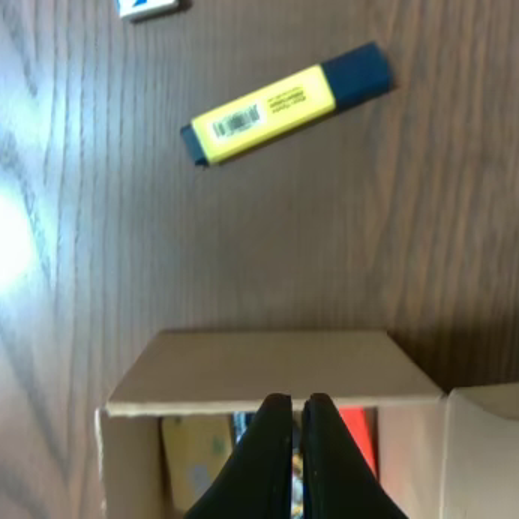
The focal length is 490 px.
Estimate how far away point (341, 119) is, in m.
0.28
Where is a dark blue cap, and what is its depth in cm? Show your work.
Location: (356, 71)
Edges: (330, 87), (388, 63)
Size in the image = sqrt((388 - 330)^2 + (87 - 63)^2) = 63 px
Real size ≈ 3.4 cm
Depth = focal length * real size / size in the image = 490 * 3.4 / 63 = 26.4 cm
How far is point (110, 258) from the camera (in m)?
0.28
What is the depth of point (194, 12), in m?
0.26
